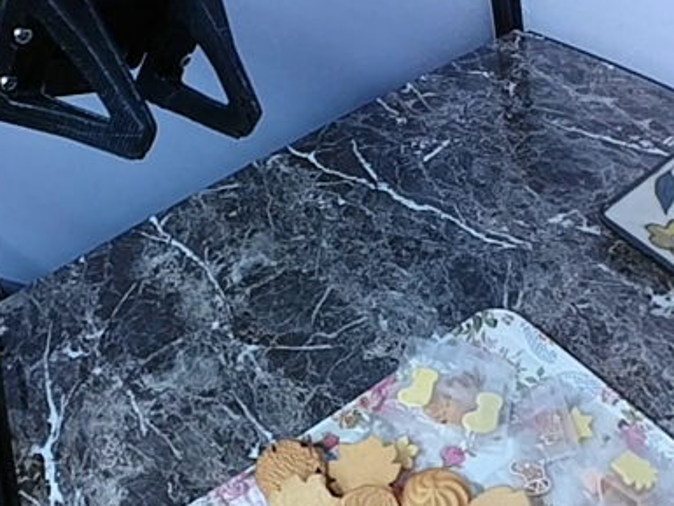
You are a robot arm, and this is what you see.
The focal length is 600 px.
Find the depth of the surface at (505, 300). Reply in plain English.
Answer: That's 41.8cm.
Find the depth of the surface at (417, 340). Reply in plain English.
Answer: That's 38.2cm.
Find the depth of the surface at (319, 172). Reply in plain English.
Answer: That's 58.4cm.
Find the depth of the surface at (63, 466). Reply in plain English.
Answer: That's 38.7cm.
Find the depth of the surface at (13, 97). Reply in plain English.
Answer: That's 19.7cm.
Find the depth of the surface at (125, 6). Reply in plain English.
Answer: That's 22.9cm.
